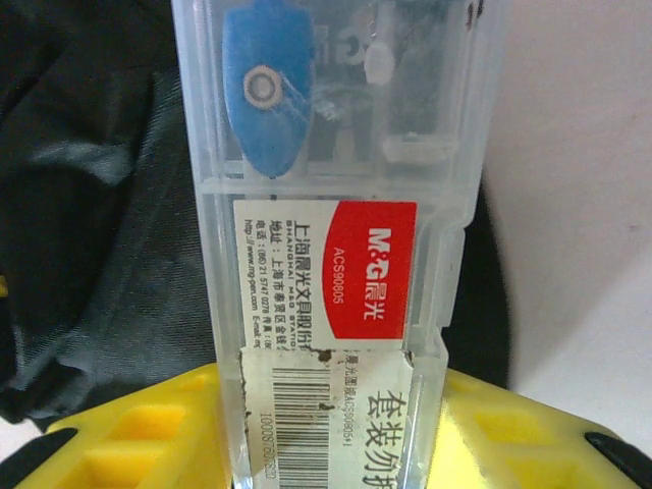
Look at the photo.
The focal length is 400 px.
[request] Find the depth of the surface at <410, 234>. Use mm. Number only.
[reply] 66
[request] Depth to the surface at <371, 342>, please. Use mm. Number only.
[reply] 71
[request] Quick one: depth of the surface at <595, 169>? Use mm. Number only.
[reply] 152
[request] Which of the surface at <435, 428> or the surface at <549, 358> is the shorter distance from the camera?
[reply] surface at <435, 428>
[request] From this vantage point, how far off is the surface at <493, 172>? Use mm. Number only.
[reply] 167
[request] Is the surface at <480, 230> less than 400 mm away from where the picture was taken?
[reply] Yes.
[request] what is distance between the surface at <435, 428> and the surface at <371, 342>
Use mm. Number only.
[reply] 21
